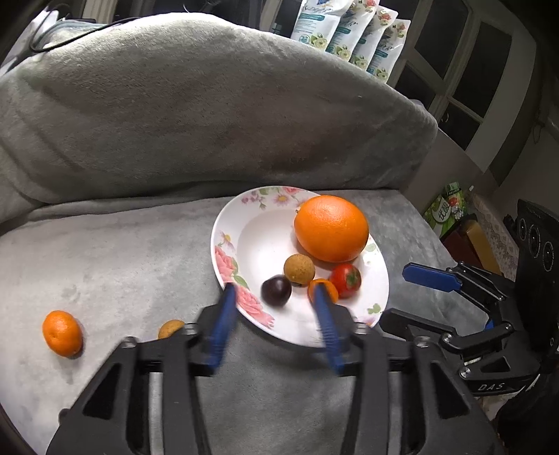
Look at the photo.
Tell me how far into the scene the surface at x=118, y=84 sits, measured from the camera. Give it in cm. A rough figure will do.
10 centimeters.
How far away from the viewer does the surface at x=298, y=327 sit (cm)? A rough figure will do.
15 centimeters.
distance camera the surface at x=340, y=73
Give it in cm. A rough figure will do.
18 centimeters.
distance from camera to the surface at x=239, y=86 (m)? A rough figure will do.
0.15 meters.
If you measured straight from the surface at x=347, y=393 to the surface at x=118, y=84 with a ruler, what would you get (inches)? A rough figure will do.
12 inches.
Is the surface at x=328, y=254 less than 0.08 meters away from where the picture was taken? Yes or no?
No.
